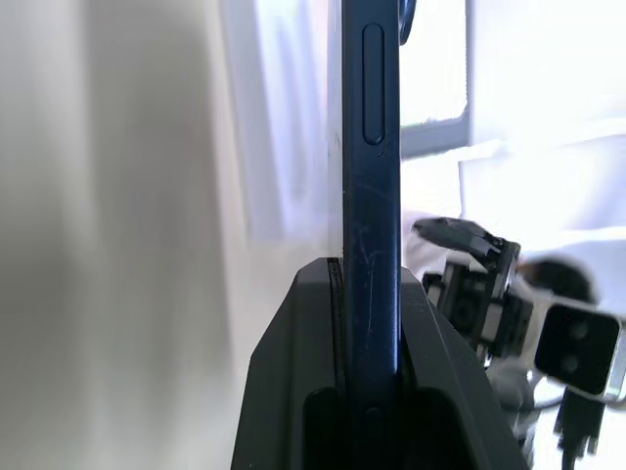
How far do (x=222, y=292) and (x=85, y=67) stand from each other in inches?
4.01

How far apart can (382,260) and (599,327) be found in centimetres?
19.5

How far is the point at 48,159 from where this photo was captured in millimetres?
105

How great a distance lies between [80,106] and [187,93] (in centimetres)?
5.9

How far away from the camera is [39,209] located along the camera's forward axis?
0.102 m

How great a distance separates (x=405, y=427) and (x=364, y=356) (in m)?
0.013

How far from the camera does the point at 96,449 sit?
10.9cm

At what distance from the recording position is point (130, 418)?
12.1cm

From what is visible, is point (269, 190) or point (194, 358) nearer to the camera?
point (194, 358)

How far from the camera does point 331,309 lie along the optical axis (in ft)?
0.239

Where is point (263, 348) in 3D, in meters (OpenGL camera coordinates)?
(-0.008, -0.019, -0.067)

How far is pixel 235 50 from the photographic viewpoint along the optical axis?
21.0 cm

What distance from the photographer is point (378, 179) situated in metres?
0.065

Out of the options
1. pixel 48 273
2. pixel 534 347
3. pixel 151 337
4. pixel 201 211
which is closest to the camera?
pixel 48 273

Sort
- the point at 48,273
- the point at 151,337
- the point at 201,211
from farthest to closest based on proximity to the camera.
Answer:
the point at 201,211
the point at 151,337
the point at 48,273

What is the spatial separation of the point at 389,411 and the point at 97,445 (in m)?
0.094

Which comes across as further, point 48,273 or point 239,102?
point 239,102

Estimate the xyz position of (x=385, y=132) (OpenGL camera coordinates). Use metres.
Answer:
(0.012, 0.018, -0.065)

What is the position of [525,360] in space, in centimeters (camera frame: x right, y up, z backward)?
(12.1, -7.0, -21.6)

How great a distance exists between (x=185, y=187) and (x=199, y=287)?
4.2 centimetres

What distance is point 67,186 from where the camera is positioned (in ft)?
0.360

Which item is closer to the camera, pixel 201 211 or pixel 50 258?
pixel 50 258

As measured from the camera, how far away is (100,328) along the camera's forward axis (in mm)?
115
